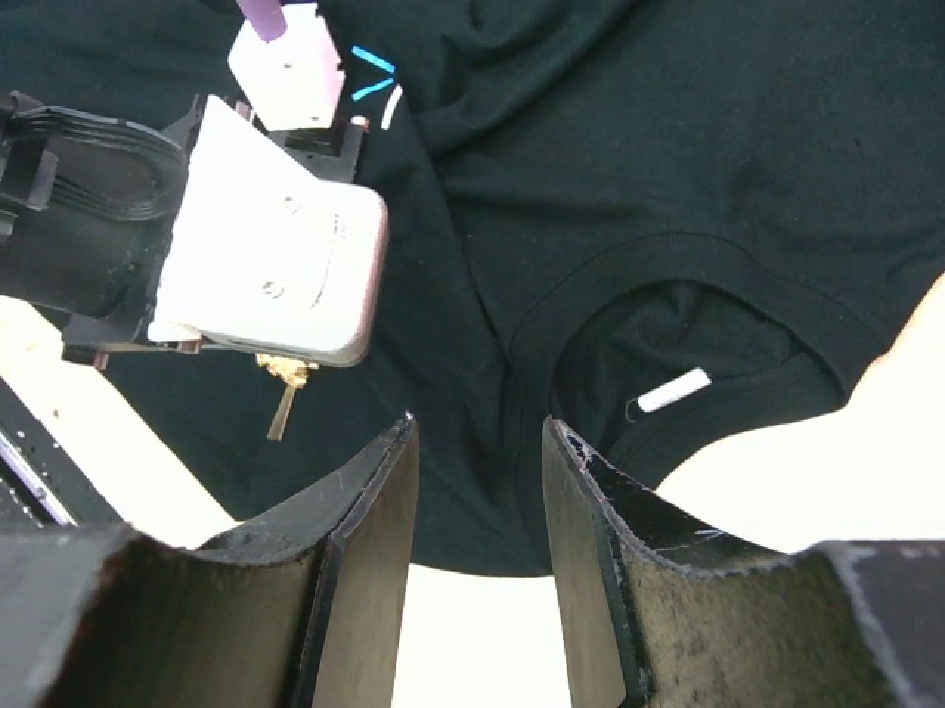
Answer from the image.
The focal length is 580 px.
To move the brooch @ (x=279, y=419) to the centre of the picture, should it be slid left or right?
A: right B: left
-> A
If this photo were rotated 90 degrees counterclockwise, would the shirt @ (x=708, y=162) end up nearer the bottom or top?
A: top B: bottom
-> A
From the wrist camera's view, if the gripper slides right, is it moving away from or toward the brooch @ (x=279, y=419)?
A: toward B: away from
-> B
